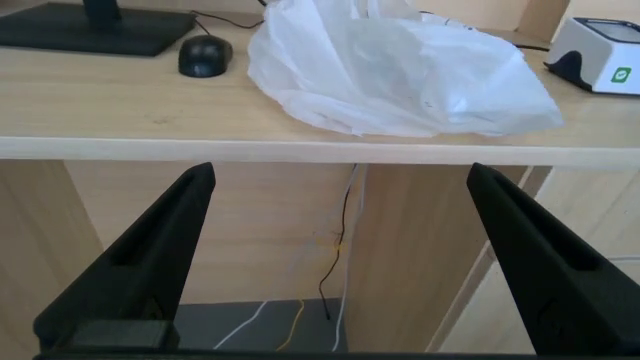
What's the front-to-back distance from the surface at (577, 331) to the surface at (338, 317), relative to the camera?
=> 98.2 centimetres
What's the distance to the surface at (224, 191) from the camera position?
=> 80.9 centimetres
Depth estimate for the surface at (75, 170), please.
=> 73.8 centimetres
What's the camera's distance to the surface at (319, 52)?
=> 25.9 centimetres
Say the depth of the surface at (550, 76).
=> 42.5 centimetres
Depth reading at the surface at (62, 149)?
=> 22.7 centimetres
